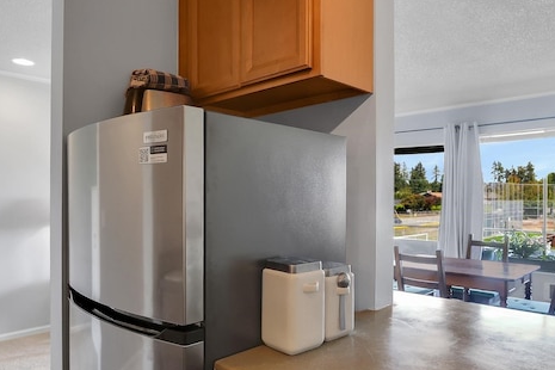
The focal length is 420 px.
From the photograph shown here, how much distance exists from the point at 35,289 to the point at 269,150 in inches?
151

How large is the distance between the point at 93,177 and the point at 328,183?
0.74 meters

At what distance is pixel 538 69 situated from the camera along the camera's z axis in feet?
12.5

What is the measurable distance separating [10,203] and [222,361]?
3739 mm

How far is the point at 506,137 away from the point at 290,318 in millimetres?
4642

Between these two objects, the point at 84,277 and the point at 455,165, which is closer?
the point at 84,277

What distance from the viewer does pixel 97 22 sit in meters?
1.62

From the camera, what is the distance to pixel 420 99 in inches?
199

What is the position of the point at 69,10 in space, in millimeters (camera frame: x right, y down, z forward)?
(-742, -622, 1546)

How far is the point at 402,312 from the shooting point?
155cm

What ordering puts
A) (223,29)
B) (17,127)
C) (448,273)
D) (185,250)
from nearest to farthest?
(185,250) < (223,29) < (448,273) < (17,127)

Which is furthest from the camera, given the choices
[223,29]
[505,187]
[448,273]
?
[505,187]

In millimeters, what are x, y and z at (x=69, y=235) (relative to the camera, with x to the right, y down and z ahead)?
(-709, 174, 1432)

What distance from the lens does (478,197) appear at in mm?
4919

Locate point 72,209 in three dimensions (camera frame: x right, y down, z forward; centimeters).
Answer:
(-68, 8, 140)

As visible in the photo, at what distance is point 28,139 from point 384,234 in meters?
3.78

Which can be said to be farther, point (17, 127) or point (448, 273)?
point (17, 127)

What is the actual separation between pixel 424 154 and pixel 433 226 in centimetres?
95

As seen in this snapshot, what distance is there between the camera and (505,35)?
3.06 m

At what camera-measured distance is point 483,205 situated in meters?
4.94

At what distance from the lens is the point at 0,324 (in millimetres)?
3850

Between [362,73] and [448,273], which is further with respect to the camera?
[448,273]

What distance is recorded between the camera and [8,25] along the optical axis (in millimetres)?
2962
